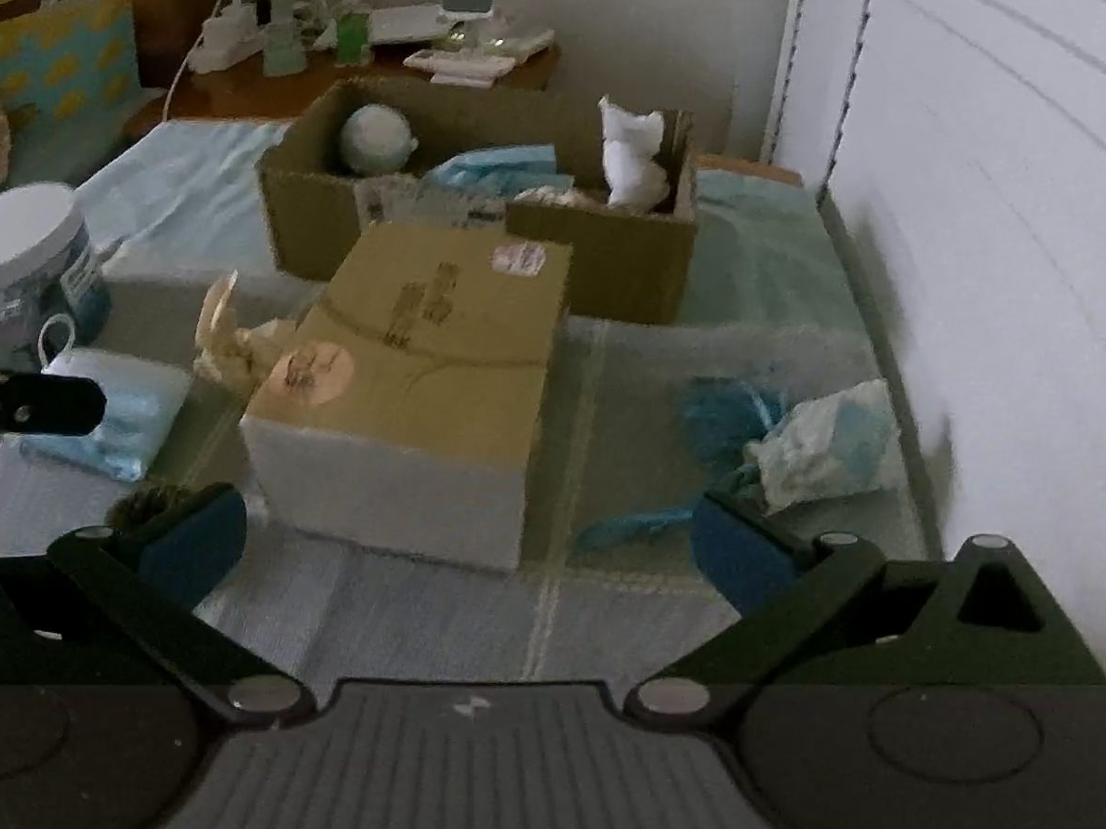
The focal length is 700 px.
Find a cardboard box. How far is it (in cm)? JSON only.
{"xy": [393, 427], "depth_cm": 21.2}
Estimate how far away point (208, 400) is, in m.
0.307
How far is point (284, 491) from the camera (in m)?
0.233
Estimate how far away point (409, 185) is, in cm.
32.9
